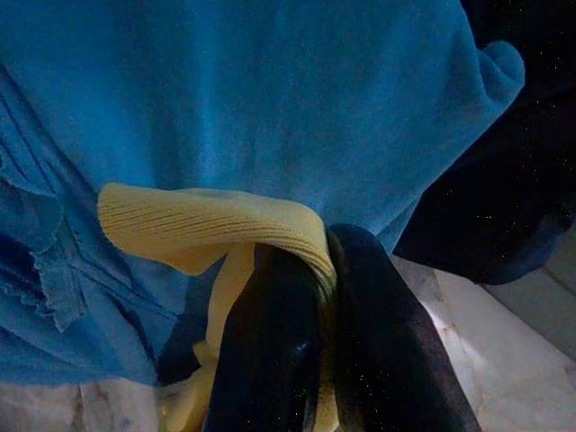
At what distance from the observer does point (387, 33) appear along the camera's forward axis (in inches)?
3.58

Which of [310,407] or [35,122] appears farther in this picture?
[35,122]

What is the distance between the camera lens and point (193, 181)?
11.7 cm

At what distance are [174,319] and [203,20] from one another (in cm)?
12.4

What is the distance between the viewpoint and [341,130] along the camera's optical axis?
0.106 m

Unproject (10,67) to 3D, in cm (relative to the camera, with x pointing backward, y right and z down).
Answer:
(-9.7, -7.5, -3.9)

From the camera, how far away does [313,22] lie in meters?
0.092

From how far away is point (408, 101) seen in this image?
0.100 m

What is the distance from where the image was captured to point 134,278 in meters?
0.145

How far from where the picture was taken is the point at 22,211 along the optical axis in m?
0.122

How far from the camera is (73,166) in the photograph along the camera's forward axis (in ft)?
0.377

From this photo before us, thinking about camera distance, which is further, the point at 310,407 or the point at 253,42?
the point at 253,42

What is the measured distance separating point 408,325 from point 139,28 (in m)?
0.095

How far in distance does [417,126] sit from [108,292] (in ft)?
0.434

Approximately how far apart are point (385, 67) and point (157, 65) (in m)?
0.062

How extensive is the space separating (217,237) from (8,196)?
89 mm

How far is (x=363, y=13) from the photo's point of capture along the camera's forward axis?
90 mm

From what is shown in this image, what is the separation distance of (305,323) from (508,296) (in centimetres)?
97.6

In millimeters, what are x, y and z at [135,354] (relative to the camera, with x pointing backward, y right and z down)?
(-171, -74, 66)

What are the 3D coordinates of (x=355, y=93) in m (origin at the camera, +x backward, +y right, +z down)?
(-0.100, 0.017, -0.033)
